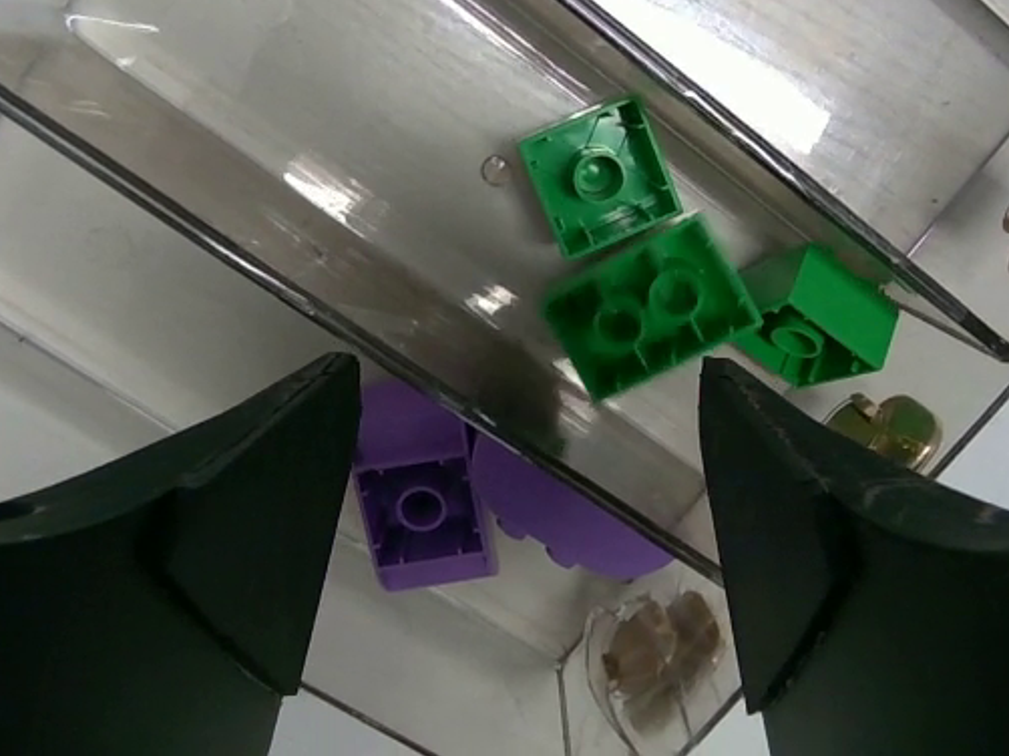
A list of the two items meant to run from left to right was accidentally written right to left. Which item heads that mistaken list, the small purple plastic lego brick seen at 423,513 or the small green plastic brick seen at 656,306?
the small green plastic brick
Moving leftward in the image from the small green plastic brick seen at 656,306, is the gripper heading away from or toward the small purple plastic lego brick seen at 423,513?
toward
